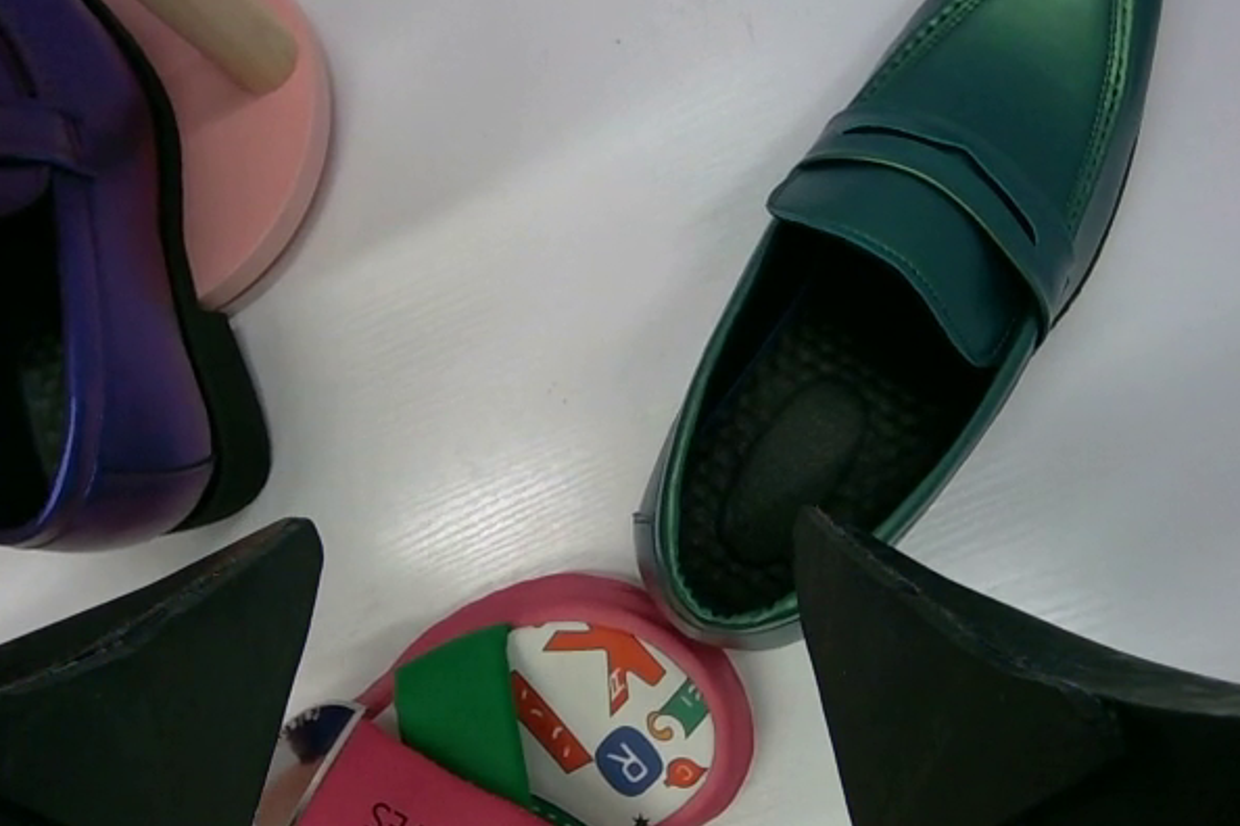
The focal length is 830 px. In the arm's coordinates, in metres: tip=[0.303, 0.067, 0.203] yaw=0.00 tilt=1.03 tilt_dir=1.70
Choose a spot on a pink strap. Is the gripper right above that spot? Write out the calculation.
Pink strap: at (395, 822)
Spot straight below the gripper: (636, 539)
Error right in the picture ~ -0.079 m
Error up in the picture ~ -0.086 m
Picture right, in the arm's axes = (cos(yaw), sin(yaw)) = (cos(0.00), sin(0.00)) = (1.000, 0.000)
Picture up, in the arm's axes = (-sin(yaw), cos(yaw)) = (0.000, 1.000)
Move = error right * picture right + error up * picture up = -0.079 * (1.000, 0.000) + (-0.086) * (0.000, 1.000) = (-0.079, -0.086) m
Goal = tip + move = (0.303, 0.067) + (-0.079, -0.086) = (0.224, -0.019) m
Length of the move = sqrt((-0.079)**2 + (-0.086)**2) = 0.117 m
Lined up (within 0.02 m)? 0.117 >= 0.02, so no
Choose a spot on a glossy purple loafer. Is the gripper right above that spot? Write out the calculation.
Glossy purple loafer: at (88, 416)
Spot straight below the gripper: (636, 539)
Error right in the picture ~ -0.177 m
Error up in the picture ~ 0.042 m
Picture right, in the arm's axes = (cos(yaw), sin(yaw)) = (cos(0.00), sin(0.00)) = (1.000, 0.000)
Picture up, in the arm's axes = (-sin(yaw), cos(yaw)) = (0.000, 1.000)
Move = error right * picture right + error up * picture up = -0.177 * (1.000, 0.000) + 0.042 * (0.000, 1.000) = (-0.177, 0.042) m
Goal = tip + move = (0.303, 0.067) + (-0.177, 0.042) = (0.126, 0.109) m
Length of the move = sqrt((-0.177)**2 + 0.042**2) = 0.182 m
Lined up (within 0.02 m)? 0.182 >= 0.02, so no
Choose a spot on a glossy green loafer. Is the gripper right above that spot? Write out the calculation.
Glossy green loafer: at (938, 232)
Spot straight below the gripper: (636, 539)
Error right in the picture ~ 0.087 m
Error up in the picture ~ 0.083 m
Picture right, in the arm's axes = (cos(yaw), sin(yaw)) = (cos(0.00), sin(0.00)) = (1.000, 0.000)
Picture up, in the arm's axes = (-sin(yaw), cos(yaw)) = (0.000, 1.000)
Move = error right * picture right + error up * picture up = 0.087 * (1.000, 0.000) + 0.083 * (0.000, 1.000) = (0.087, 0.083) m
Goal = tip + move = (0.303, 0.067) + (0.087, 0.083) = (0.390, 0.150) m
Length of the move = sqrt(0.087**2 + 0.083**2) = 0.120 m
Lined up (within 0.02 m)? 0.120 >= 0.02, so no
